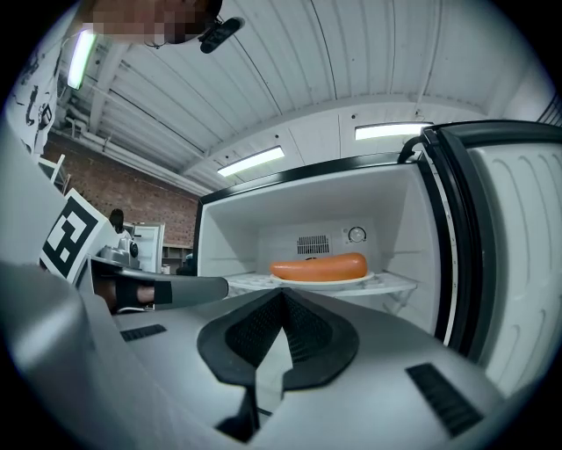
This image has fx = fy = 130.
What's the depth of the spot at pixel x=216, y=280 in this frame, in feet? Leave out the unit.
0.4

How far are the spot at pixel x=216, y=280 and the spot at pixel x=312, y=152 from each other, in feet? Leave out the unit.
7.5

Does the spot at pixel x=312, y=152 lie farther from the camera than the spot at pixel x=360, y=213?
Yep

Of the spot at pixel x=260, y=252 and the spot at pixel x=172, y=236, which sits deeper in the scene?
spot at pixel x=172, y=236

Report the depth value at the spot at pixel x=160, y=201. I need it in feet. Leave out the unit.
6.3

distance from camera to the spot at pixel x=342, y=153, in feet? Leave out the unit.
6.5

